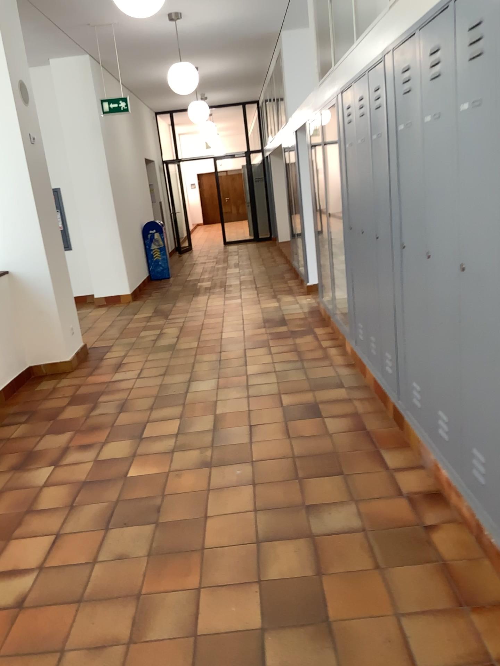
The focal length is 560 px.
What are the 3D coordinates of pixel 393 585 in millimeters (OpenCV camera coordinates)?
(562, 990, 2194)

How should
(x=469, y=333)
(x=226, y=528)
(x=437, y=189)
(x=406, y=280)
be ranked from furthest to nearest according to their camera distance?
(x=406, y=280) > (x=226, y=528) > (x=437, y=189) > (x=469, y=333)

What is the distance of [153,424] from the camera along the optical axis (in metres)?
3.96

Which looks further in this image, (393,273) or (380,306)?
(380,306)

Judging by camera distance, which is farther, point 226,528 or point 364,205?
point 364,205

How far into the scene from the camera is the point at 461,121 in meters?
2.10

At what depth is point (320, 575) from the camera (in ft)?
7.50

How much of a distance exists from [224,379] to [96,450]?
1324 millimetres

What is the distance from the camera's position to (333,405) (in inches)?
155

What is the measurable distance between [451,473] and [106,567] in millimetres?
1649

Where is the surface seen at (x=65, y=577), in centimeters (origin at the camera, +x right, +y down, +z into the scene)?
(-81, 107, 245)

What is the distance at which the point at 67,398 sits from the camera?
4.63m

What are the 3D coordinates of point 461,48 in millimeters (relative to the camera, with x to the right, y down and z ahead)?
(769, -1035, 2015)

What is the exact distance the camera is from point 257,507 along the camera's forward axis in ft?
9.22

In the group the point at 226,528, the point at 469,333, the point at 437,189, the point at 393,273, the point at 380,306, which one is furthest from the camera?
the point at 380,306

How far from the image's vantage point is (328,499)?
2811mm

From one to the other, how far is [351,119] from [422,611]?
3129mm

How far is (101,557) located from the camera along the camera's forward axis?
2.56m

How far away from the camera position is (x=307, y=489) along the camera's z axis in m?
2.93

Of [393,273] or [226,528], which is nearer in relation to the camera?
[226,528]

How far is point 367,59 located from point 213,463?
2553mm

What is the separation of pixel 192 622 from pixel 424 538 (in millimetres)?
1049

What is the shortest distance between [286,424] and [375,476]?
87 cm
